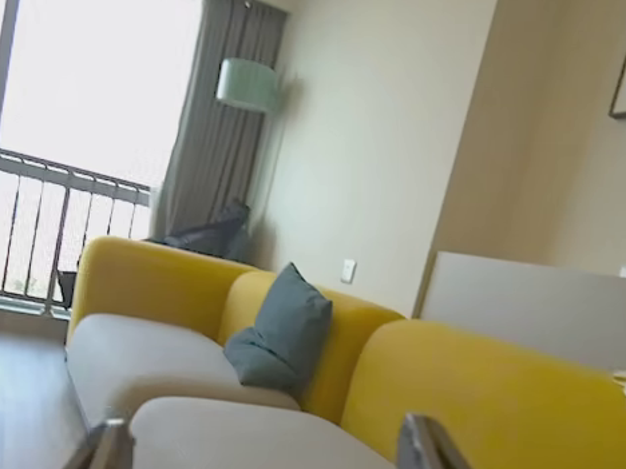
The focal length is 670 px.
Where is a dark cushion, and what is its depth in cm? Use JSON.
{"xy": [276, 349], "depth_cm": 187.2}
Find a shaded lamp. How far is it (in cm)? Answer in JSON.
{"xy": [245, 75], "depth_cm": 328.7}
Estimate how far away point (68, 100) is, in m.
3.42
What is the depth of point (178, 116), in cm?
345.7
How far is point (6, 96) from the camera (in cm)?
331.8
